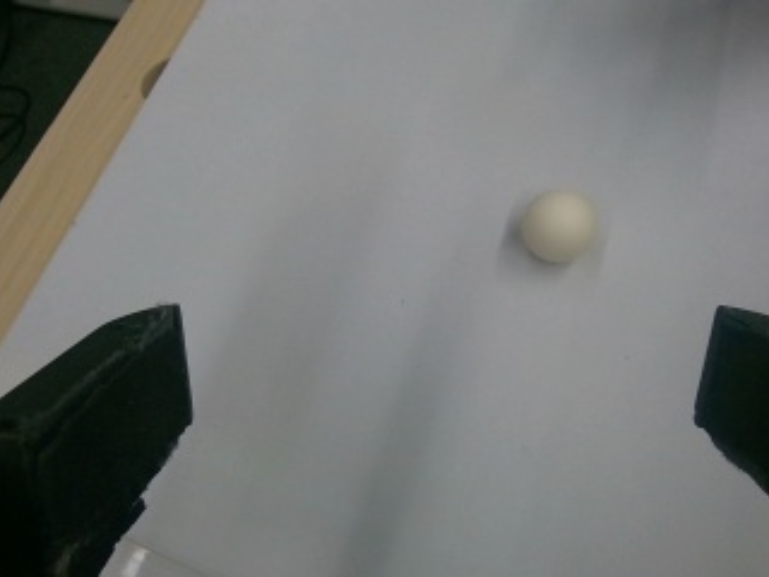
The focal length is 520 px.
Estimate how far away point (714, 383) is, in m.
0.076
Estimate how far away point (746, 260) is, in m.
0.290
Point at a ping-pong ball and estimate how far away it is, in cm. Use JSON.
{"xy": [561, 222], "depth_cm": 27.6}
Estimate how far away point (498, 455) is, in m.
0.273
